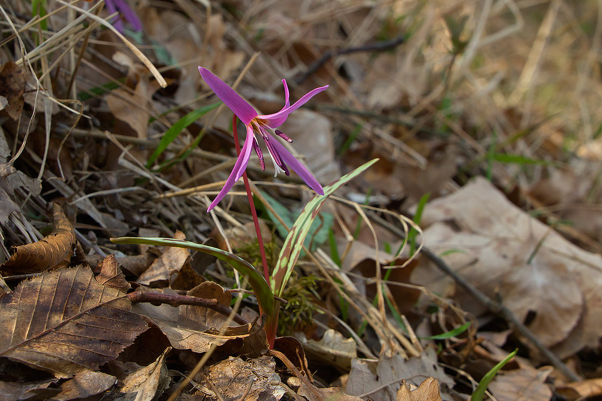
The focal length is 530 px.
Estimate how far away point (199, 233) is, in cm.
30.5
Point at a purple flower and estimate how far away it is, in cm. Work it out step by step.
Position in the image: (264, 131)
Edge pixels: (201, 67), (320, 194)
Size in pixels = sqrt((320 - 201)^2 + (194 - 67)^2) = 174 px
Real size ≈ 6.4 cm
Distance = focal length * real size / size in pixels = 530 * 6.4 / 174 = 19.5 cm
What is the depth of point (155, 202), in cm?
29.9
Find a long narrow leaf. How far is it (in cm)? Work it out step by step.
Position in the image: (220, 255)
Edge pixels: (111, 238), (273, 296)
Size in pixels = sqrt((273 - 111)^2 + (296 - 238)^2) = 172 px
Real size ≈ 6.5 cm
Distance = focal length * real size / size in pixels = 530 * 6.5 / 172 = 20.0 cm
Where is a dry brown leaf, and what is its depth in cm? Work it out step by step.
Position in the image: (207, 337)
Edge pixels: (132, 310), (267, 349)
Size in pixels = sqrt((267 - 132)^2 + (349 - 310)^2) = 141 px
Real size ≈ 5.9 cm
Distance = focal length * real size / size in pixels = 530 * 5.9 / 141 = 22.2 cm
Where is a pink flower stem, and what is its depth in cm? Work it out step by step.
Position in the image: (251, 203)
Edge pixels: (233, 115), (268, 281)
Size in pixels = sqrt((268 - 233)^2 + (281 - 115)^2) = 170 px
Real size ≈ 6.8 cm
Distance = focal length * real size / size in pixels = 530 * 6.8 / 170 = 21.2 cm
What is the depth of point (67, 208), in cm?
26.0
